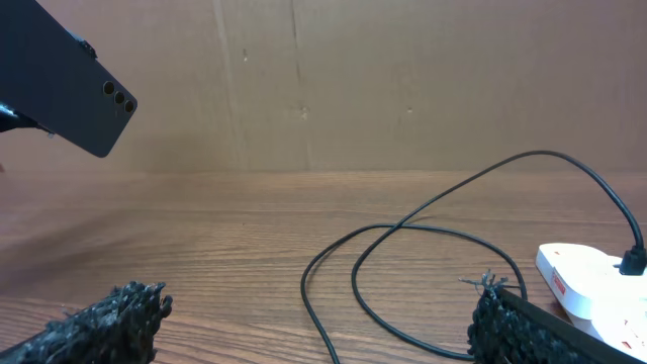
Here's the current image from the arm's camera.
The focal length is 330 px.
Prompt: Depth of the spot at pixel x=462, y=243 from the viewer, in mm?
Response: I'd estimate 410 mm.

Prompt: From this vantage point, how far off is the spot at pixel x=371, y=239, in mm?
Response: It's roughly 436 mm from the lens.

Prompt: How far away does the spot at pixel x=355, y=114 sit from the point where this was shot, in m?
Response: About 0.604 m from the camera.

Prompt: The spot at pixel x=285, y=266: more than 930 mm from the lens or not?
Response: no

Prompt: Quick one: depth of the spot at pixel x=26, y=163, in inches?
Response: It's roughly 32.2 in from the lens.

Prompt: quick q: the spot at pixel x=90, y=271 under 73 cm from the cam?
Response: yes

